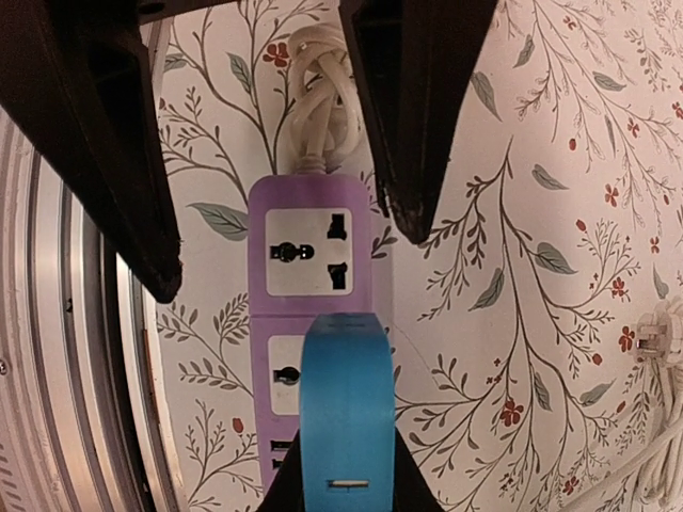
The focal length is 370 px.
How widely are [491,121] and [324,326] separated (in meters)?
0.159

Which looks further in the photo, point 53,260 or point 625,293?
point 625,293

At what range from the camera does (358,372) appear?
63 millimetres

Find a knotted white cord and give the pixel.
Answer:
[320,96]

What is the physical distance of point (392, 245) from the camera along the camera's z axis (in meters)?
0.173

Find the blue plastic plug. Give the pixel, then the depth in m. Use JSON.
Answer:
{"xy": [344, 411], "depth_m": 0.059}

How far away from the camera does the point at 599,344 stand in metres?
0.180

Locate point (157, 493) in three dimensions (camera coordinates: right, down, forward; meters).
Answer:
(-0.116, 0.149, 0.173)

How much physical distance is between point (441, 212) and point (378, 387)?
0.425 ft

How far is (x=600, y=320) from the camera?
0.180 meters

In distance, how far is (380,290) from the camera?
0.565 ft

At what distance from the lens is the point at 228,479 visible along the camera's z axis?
16.3 centimetres

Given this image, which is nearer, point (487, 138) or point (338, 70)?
point (338, 70)

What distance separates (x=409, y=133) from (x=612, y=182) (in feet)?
0.643

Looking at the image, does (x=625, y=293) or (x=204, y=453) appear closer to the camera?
(x=204, y=453)

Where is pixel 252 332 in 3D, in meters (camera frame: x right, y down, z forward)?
(-0.036, 0.031, 0.138)

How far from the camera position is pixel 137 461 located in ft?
0.571

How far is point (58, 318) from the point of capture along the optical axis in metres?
0.160

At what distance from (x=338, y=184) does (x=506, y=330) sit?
0.379 feet
